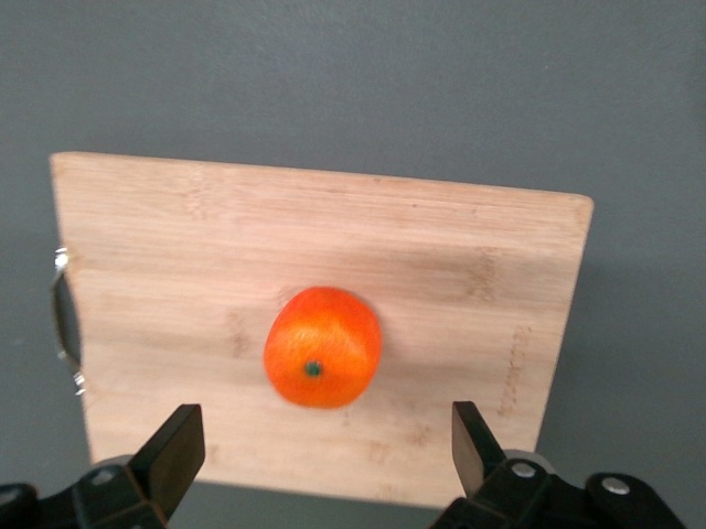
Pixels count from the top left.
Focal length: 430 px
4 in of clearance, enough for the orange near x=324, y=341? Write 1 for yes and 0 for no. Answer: 1
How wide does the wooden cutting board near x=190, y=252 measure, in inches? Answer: 12.8 in
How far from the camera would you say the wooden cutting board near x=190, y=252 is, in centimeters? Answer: 27.5 cm
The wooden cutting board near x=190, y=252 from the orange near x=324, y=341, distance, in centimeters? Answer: 11.4 cm
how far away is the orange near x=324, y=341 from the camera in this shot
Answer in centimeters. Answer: 22.5 cm
